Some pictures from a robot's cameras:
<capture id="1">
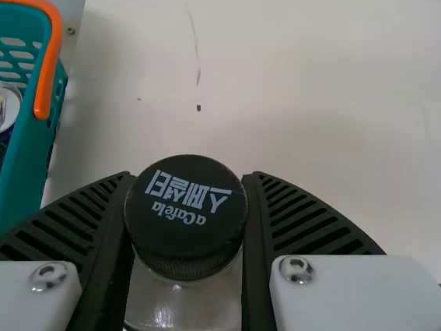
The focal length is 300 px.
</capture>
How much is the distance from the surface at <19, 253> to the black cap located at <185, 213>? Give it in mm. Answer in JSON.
{"result_mm": 45}

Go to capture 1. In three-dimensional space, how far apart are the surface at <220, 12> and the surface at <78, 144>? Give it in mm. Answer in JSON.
{"result_mm": 207}

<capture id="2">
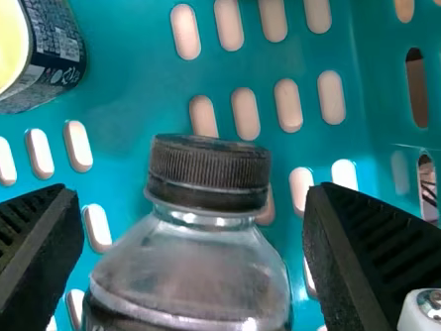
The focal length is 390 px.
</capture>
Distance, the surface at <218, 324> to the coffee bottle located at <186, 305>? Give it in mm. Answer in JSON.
{"result_mm": 10}

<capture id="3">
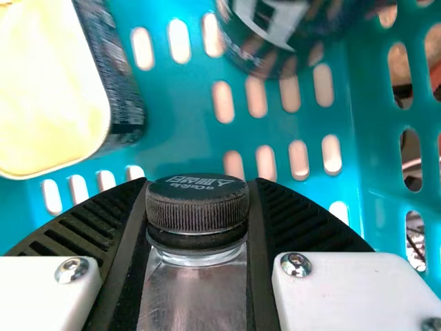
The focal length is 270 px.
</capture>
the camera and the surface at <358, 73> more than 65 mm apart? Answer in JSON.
{"result": true}

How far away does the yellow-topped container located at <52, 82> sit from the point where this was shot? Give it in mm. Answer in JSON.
{"result_mm": 98}

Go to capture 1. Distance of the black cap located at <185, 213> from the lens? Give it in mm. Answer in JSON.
{"result_mm": 95}

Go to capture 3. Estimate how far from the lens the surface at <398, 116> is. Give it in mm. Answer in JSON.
{"result_mm": 112}

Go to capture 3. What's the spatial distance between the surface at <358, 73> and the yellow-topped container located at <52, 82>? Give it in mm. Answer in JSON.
{"result_mm": 136}

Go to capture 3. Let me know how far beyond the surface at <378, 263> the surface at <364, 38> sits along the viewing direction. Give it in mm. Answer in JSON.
{"result_mm": 57}

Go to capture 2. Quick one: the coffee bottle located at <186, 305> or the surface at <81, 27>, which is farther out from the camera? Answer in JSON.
{"result": "surface at <81, 27>"}

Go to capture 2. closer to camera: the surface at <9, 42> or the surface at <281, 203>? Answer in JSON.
{"result": "surface at <9, 42>"}

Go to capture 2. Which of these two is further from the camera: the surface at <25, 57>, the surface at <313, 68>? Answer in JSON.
{"result": "surface at <313, 68>"}

